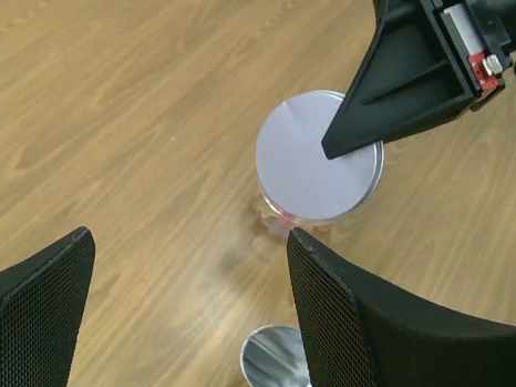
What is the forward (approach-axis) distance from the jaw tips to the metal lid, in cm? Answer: 9.3 centimeters
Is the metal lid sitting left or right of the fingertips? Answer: right
